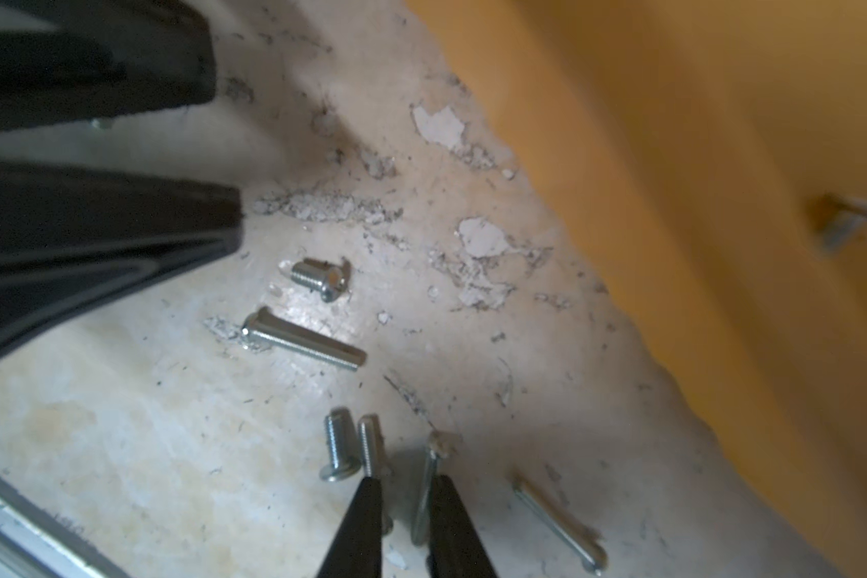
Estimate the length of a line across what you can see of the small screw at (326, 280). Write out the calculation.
True size ≈ 1.4 cm
Edges: (299, 262), (343, 291)
Size in the image = √((343 − 299)² + (291 − 262)²) = 53 px
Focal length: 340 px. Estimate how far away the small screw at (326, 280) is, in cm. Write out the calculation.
Distance = focal length × true size ÷ size in the image = 340 × 1.4 ÷ 53 = 9.0 cm
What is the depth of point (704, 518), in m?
0.099
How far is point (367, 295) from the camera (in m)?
0.094
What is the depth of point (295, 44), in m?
0.085
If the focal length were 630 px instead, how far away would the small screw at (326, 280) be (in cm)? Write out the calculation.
Distance = focal length × true size ÷ size in the image = 630 × 1.4 ÷ 53 = 16.6 cm
